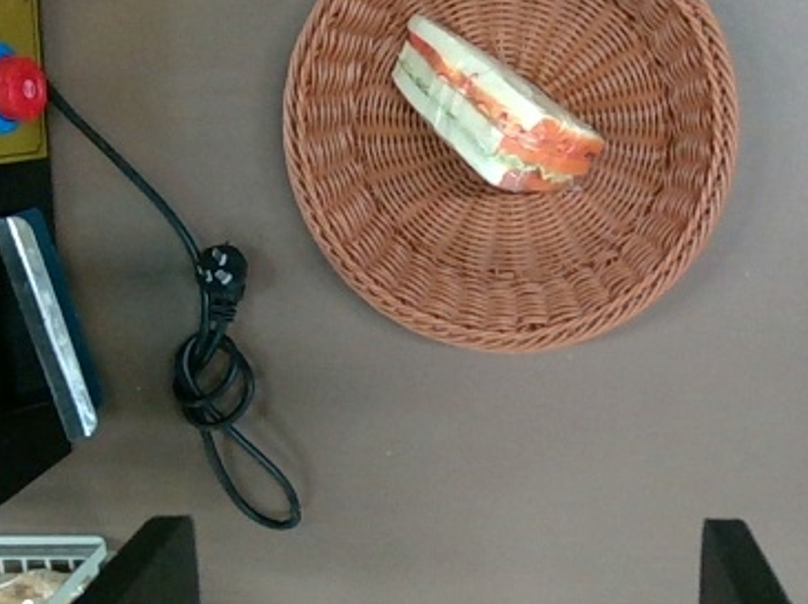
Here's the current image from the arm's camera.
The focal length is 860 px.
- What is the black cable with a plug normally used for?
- Supplying electrical power
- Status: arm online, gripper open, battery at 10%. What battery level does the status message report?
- The battery level is reported as 10%.
- What is the separation between the fingertips and the sandwich @ column 490, row 109 (cm)?
- 35.7 cm
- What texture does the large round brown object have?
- It has a woven, wicker-like texture.
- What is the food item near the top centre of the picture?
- A wrapped sandwich
